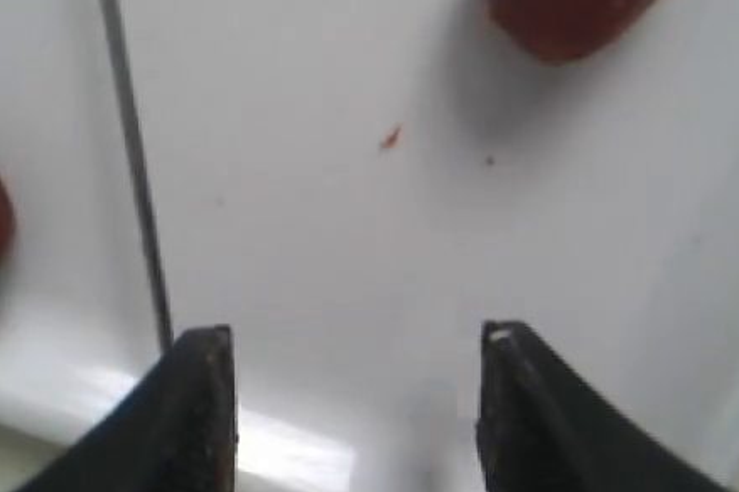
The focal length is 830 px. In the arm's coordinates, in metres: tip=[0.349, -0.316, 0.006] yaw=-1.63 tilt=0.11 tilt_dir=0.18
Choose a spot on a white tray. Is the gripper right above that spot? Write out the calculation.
White tray: at (674, 203)
Going straight down, the gripper lands at: (359, 327)
Gap right in the picture ≈ 0.049 m
Gap up in the picture ≈ 0.023 m
Picture right, in the arm's axes = (cos(yaw), sin(yaw)) = (cos(-1.63), sin(-1.63)) = (-0.059, -0.998)
Picture up, in the arm's axes = (-sin(yaw), cos(yaw)) = (0.998, -0.059)
Move = gap right × picture right + gap up × picture up = 0.049 × (-0.059, -0.998) + 0.023 × (0.998, -0.059) = (0.020, -0.050) m
New position = tip + move = (0.349, -0.316) + (0.020, -0.050) = (0.369, -0.366) m
Distance to move = √(0.020² + (-0.050)²) = 0.054 m
Lined up (within 0.02 m)? 0.054 ≥ 0.02, so no
